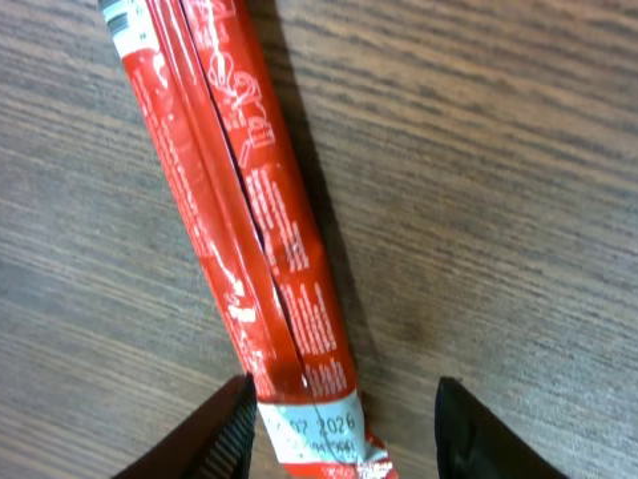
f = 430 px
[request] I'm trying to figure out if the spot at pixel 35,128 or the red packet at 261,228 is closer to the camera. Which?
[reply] the red packet at 261,228
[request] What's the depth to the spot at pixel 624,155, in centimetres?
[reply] 7.7 cm
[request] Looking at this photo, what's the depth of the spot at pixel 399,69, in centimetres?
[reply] 8.2 cm
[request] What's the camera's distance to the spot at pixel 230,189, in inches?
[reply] 3.4 in
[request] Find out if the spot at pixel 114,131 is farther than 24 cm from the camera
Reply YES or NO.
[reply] NO
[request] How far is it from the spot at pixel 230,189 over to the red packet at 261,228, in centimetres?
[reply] 1.0 cm
